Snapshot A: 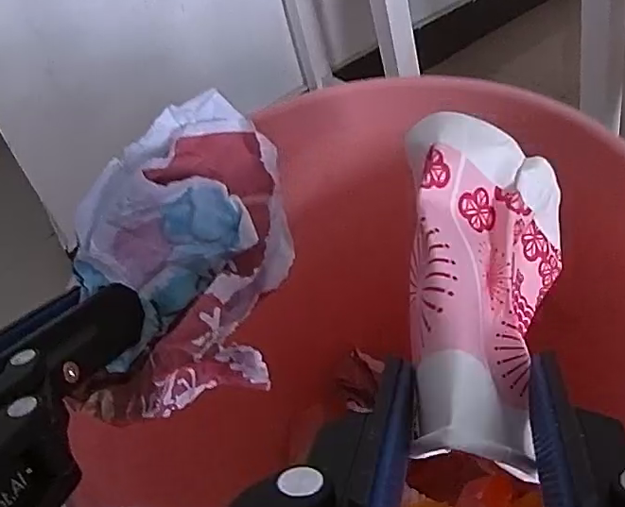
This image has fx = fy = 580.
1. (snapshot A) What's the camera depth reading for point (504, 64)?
48.0 inches
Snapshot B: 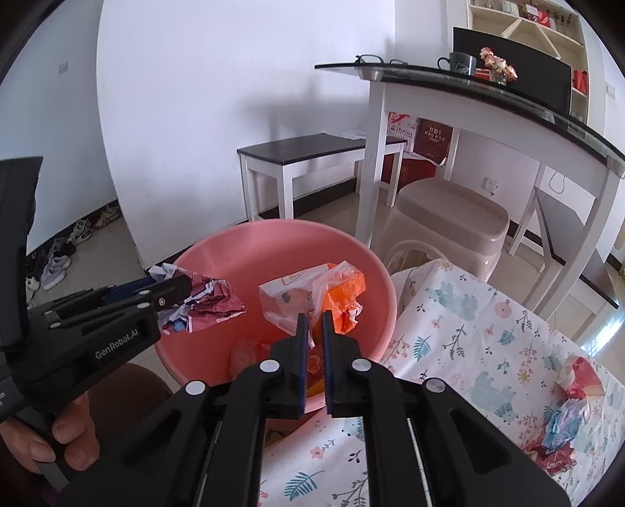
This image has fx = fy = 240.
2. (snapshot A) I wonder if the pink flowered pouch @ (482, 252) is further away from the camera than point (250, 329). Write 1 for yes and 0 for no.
0
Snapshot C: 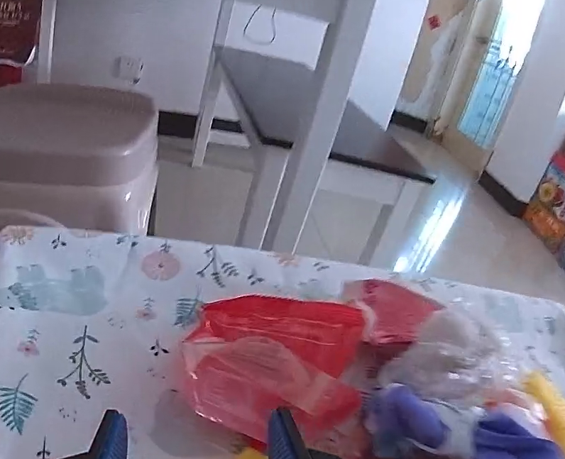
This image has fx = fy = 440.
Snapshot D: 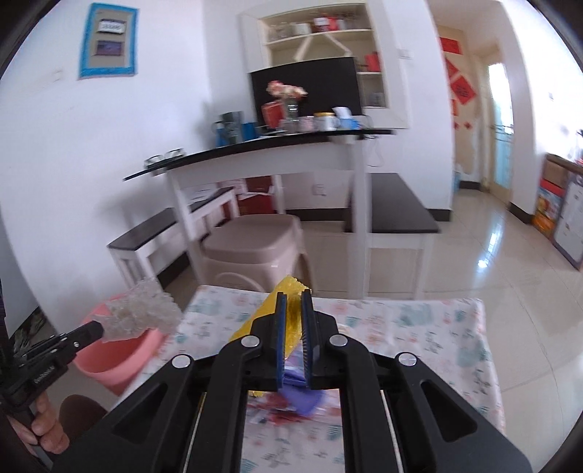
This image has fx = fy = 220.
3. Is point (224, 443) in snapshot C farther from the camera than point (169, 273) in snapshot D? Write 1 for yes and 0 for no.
0
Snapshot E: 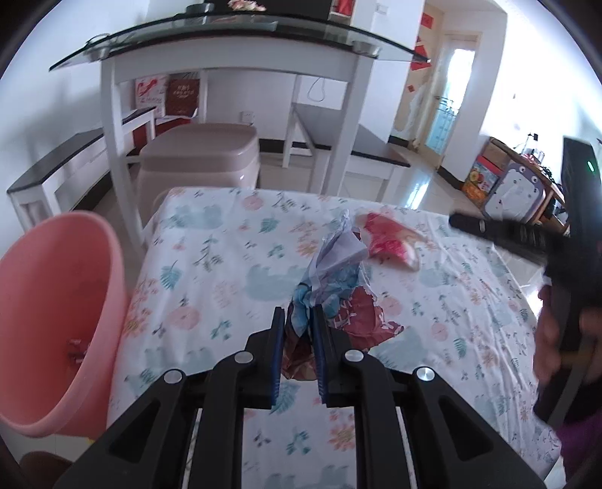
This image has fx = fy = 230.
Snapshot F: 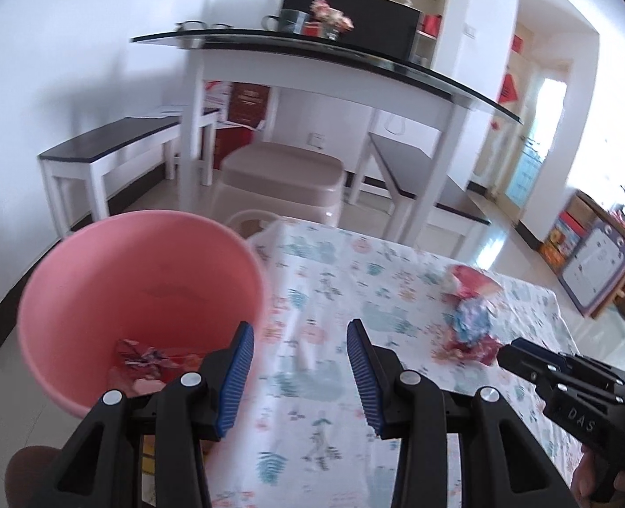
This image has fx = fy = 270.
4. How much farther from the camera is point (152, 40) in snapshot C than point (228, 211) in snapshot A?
53.6 inches
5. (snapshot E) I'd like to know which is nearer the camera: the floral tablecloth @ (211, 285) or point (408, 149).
The floral tablecloth @ (211, 285)
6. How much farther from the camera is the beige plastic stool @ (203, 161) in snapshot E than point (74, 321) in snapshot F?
8.4 inches
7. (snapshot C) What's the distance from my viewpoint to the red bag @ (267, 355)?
7.8 inches
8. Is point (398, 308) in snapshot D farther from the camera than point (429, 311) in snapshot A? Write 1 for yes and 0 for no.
1
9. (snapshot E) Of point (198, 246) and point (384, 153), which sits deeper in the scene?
Point (384, 153)
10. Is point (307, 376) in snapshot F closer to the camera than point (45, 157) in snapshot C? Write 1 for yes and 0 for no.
1
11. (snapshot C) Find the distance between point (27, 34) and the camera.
48.2 inches
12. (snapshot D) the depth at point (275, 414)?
7.3 inches
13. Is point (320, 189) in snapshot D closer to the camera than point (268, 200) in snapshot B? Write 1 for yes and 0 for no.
0
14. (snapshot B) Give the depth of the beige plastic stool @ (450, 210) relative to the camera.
17.8 inches
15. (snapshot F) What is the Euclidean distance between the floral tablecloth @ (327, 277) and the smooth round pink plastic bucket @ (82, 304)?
10.8 inches
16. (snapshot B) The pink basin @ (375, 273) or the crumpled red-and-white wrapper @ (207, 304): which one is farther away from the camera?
The pink basin
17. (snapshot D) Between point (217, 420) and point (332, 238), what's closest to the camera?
Point (217, 420)
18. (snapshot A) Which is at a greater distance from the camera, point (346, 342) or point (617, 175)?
Point (346, 342)
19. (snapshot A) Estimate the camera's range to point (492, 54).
49.6 inches
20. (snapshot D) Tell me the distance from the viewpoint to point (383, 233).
25.0 inches
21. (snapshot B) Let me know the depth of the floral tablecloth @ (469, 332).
8.0 inches
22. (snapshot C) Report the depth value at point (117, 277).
9.7 inches
